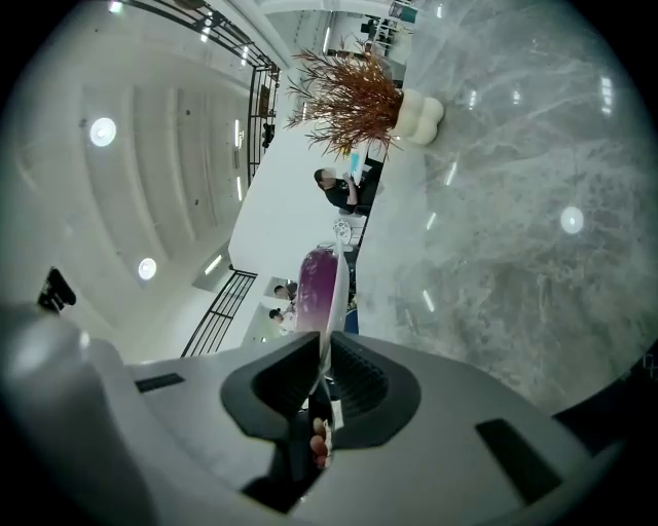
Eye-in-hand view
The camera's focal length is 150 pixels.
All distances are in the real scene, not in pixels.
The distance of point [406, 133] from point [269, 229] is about 3.9 m.
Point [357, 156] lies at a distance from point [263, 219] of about 3.0 m.
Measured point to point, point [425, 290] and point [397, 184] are 0.3 m apart.
